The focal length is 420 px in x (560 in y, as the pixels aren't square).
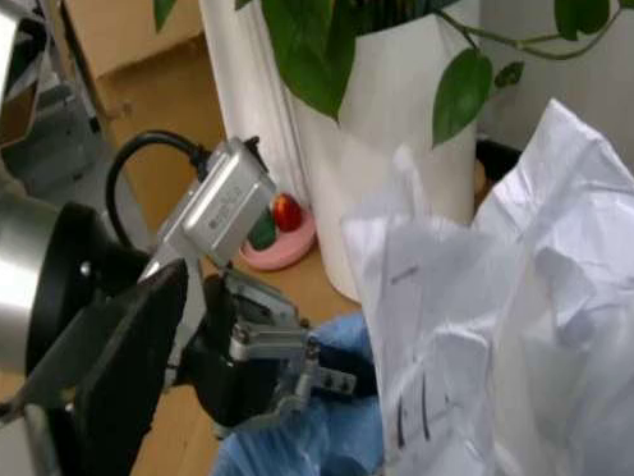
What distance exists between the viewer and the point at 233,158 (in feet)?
0.628

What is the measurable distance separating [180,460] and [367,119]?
0.530m

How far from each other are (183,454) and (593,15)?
0.750 m

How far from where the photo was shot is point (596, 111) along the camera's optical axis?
83.6cm

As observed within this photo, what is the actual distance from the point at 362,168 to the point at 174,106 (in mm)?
633

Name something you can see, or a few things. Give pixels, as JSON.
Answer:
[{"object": "crumpled white paper wad", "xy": [527, 343]}]

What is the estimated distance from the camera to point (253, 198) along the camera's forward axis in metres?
0.197

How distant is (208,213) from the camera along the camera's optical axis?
0.191 meters

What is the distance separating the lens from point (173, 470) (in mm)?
687

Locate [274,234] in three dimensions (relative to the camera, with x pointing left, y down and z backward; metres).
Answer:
(0.109, -0.005, -1.065)

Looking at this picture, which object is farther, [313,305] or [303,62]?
[313,305]

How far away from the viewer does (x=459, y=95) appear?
49.7 centimetres

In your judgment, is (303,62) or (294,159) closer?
(303,62)

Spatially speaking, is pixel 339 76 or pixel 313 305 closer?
pixel 339 76

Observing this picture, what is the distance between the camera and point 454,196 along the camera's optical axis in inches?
29.94

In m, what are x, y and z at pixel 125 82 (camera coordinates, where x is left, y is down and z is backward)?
(0.464, -0.282, -1.018)

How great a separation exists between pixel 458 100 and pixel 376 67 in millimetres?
164

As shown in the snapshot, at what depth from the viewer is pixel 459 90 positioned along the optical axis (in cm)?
49.7
